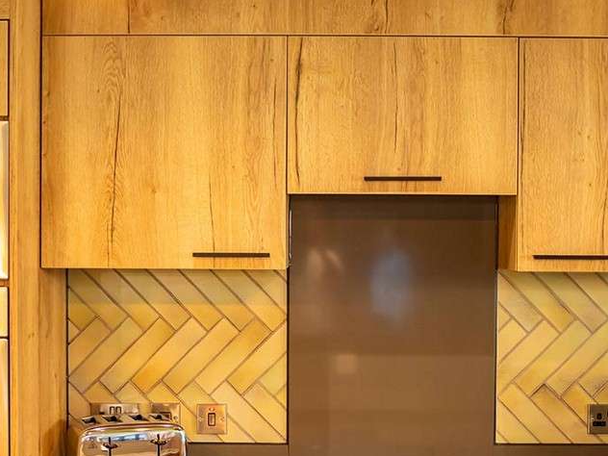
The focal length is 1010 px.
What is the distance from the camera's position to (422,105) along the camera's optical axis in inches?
112

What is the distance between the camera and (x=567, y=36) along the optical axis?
284 centimetres

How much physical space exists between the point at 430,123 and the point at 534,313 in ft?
2.54

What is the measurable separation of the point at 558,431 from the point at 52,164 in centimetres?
177

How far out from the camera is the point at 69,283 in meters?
3.21

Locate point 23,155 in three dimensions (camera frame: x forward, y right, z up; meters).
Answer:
(2.69, -0.75, 0.19)

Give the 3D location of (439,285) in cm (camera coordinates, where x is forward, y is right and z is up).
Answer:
(321, 43, -18)

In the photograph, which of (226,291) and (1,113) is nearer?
(1,113)

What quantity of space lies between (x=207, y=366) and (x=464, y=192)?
100 cm

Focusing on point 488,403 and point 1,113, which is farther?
point 488,403

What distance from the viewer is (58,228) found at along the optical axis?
2849 millimetres

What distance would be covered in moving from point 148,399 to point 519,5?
1.65m

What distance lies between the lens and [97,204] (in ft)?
9.34

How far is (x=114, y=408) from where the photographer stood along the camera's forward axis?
313cm

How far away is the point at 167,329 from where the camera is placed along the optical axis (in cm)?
321

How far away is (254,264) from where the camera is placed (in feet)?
9.37

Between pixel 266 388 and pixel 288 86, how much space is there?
3.22 ft

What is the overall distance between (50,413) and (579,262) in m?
1.61

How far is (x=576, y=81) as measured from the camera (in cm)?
284

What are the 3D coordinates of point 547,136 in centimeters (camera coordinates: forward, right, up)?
(284, 68, 26)
